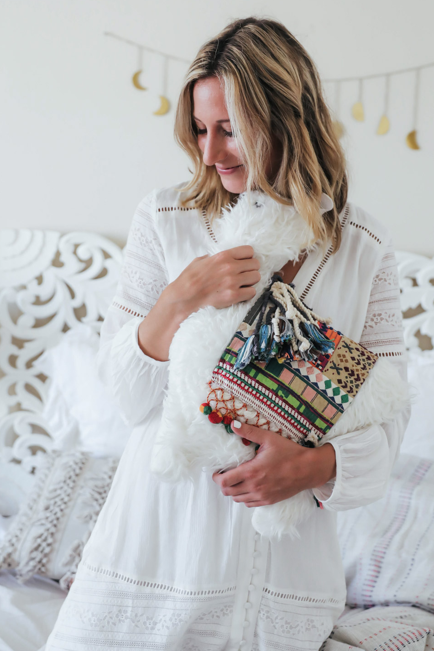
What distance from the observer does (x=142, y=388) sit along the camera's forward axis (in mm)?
887

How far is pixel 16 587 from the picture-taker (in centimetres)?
145

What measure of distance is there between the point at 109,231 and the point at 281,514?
1282 mm

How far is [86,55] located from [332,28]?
2.44ft

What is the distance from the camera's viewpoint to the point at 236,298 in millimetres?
810

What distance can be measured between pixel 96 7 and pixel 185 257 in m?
1.24

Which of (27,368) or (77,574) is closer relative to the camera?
(77,574)

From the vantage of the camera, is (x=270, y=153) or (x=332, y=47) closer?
(x=270, y=153)

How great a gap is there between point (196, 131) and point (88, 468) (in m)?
0.99

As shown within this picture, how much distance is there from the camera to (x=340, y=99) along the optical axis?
1.84m

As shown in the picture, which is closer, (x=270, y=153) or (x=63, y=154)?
(x=270, y=153)

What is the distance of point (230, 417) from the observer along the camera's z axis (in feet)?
2.54

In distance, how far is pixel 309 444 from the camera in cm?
82

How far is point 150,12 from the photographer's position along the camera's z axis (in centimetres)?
182

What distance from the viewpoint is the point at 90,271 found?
1845 millimetres

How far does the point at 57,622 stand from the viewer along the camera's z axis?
90 cm

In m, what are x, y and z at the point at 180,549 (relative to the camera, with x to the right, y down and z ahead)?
(-0.05, 0.33, 0.88)

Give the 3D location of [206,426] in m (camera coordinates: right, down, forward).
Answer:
(-0.01, 0.13, 0.77)

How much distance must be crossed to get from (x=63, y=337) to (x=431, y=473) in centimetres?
113

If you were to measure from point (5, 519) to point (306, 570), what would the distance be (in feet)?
3.86

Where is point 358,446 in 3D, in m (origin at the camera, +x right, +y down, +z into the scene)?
(0.19, 0.17, 0.81)
